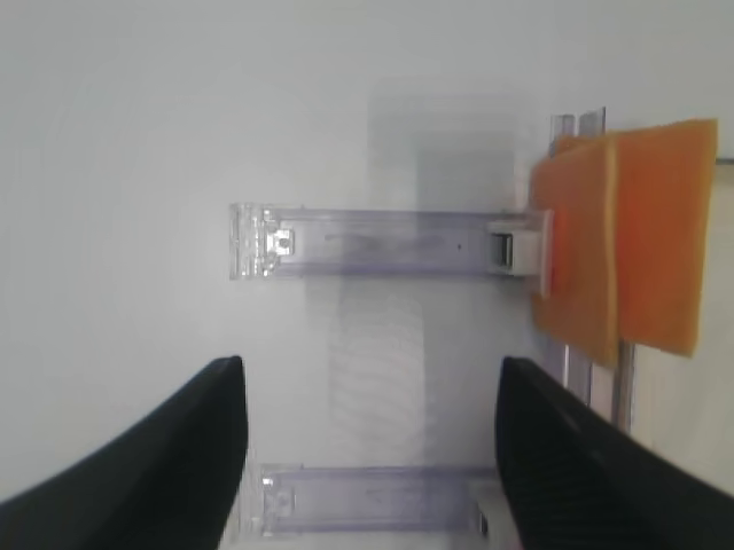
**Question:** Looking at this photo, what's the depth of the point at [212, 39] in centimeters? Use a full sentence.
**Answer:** As far as I can tell, the point at [212, 39] is 28.9 cm from the camera.

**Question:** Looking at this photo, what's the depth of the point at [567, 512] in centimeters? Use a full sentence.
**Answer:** As far as I can tell, the point at [567, 512] is 8.3 cm from the camera.

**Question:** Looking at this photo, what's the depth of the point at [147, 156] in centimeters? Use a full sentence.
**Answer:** As far as I can tell, the point at [147, 156] is 29.2 cm from the camera.

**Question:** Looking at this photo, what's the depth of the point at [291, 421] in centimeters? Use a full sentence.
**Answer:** As far as I can tell, the point at [291, 421] is 30.3 cm from the camera.

